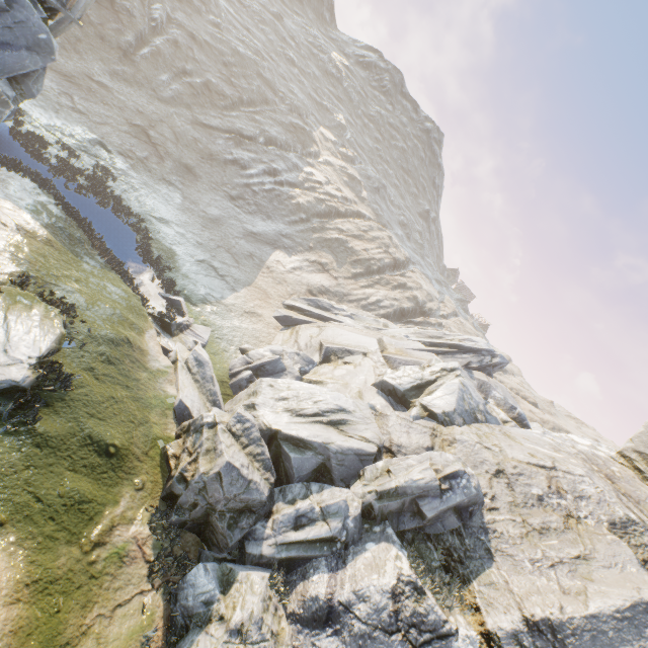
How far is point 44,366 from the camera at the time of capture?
27.0ft

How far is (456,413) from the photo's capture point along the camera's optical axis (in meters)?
15.9

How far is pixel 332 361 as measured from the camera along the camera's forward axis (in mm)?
20359

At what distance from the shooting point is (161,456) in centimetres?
1038

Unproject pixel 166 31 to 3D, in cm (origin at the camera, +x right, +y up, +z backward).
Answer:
(-1599, 2967, -3291)

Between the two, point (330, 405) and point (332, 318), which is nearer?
point (330, 405)

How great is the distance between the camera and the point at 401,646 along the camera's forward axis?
321 inches

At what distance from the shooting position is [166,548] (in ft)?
28.4

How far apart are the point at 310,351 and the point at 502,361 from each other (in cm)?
1357

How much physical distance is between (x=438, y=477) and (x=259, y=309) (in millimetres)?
16565

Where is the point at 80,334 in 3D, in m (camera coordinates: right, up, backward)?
(-7.56, -0.33, -10.06)

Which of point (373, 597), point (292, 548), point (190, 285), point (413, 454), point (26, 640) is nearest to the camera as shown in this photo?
point (26, 640)

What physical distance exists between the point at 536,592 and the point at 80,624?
1116cm

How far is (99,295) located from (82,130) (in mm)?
15862

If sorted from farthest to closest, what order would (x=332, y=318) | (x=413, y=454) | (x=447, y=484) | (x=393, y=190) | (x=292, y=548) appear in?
1. (x=393, y=190)
2. (x=332, y=318)
3. (x=413, y=454)
4. (x=447, y=484)
5. (x=292, y=548)

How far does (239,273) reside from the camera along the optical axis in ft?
82.3

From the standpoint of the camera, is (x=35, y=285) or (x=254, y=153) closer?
(x=35, y=285)

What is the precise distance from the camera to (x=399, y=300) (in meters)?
37.8

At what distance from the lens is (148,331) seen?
13.8 metres

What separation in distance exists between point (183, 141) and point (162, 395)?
26.5 m

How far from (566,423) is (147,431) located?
5089 centimetres

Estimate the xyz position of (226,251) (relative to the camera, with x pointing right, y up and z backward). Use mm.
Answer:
(-7770, 5757, -25766)
